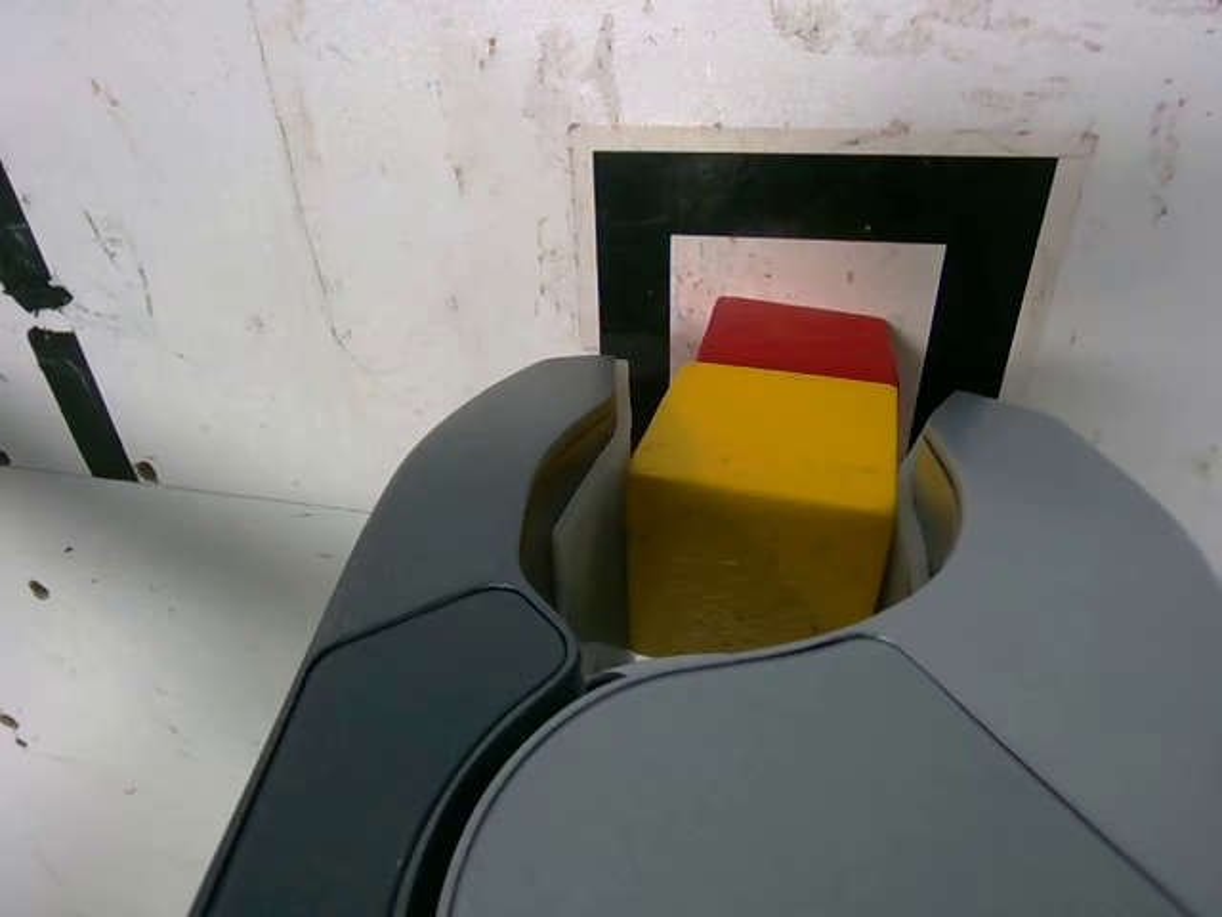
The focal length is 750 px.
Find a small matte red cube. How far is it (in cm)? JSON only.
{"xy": [753, 333], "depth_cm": 15.7}
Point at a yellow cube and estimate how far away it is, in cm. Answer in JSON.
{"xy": [760, 476], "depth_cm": 10.6}
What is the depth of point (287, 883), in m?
0.055
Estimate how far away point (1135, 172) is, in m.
0.146
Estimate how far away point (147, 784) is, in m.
0.365
